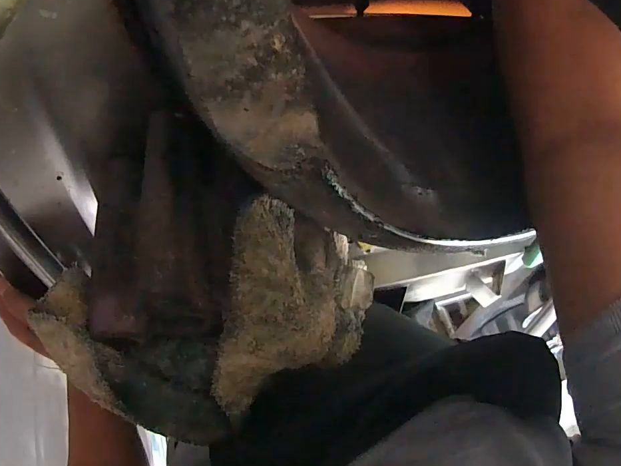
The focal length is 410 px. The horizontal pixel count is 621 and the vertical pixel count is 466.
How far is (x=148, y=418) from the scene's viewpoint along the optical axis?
19.5cm

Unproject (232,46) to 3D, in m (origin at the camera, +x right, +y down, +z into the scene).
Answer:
(-0.026, -0.061, 0.125)

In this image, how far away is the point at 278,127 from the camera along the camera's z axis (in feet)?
0.502

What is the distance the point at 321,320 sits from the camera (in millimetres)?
210

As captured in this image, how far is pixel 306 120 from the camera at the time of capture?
6.11 inches

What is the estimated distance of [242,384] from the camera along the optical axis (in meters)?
0.214

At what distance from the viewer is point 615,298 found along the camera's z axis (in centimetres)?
14.9

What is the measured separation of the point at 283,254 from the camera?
0.210 metres

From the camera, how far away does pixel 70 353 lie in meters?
0.179

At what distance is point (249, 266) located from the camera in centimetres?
19.0
